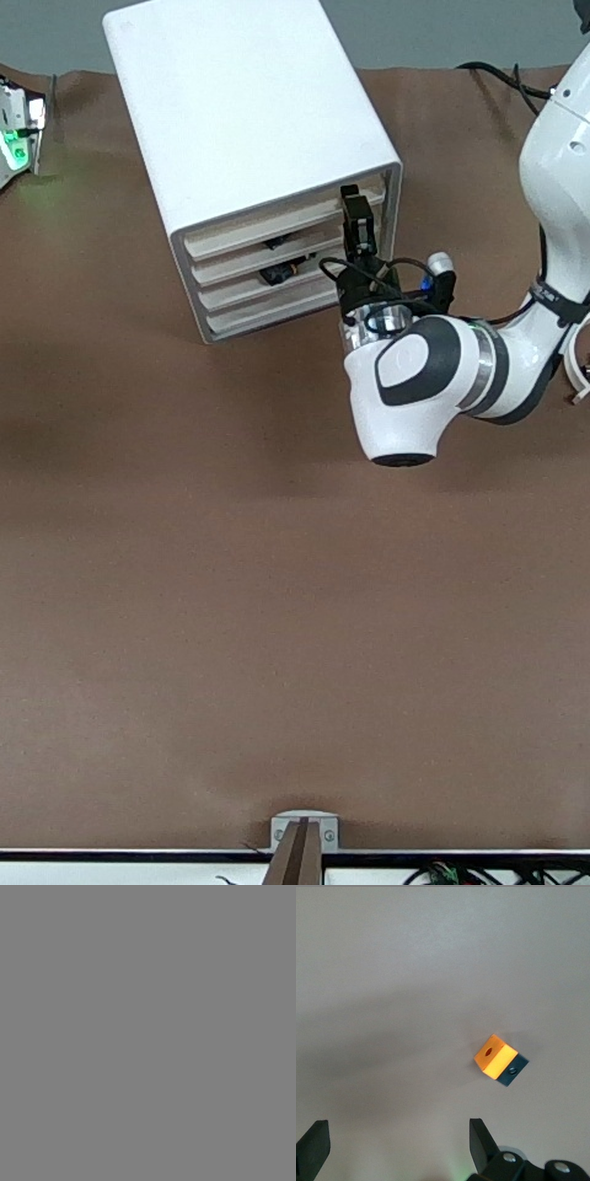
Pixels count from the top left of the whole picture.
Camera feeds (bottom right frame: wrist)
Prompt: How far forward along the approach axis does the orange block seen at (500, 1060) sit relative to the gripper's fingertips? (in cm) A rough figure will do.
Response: about 31 centimetres

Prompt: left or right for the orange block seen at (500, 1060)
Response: right

